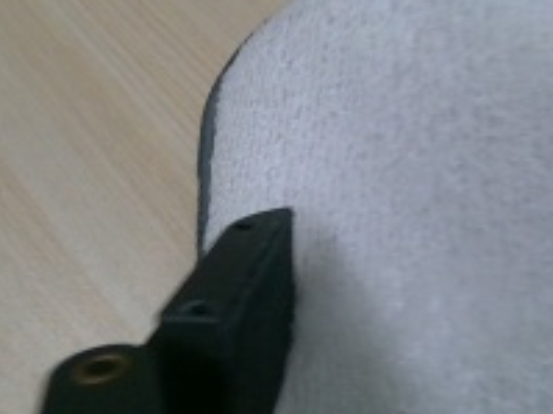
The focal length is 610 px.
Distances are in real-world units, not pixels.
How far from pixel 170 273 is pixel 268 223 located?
52 millimetres

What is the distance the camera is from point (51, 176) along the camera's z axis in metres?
0.16

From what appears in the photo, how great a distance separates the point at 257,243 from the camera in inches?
3.43

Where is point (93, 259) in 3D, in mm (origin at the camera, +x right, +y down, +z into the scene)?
(-40, 12, 146)

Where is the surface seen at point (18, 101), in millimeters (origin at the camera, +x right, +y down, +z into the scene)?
(-65, -27, 170)

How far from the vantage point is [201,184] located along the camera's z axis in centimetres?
13.7

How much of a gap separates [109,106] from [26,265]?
0.04 m

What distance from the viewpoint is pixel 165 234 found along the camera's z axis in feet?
0.47

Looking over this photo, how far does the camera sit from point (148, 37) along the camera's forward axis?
167 millimetres

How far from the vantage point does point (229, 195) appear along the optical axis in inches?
4.68

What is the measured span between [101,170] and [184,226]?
2.8cm

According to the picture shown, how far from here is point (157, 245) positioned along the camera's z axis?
0.14 meters

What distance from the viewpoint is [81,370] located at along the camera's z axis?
0.07 metres

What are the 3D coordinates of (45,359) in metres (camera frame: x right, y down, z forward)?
(-0.048, 0.032, 0.140)

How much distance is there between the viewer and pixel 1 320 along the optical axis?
14.6 cm
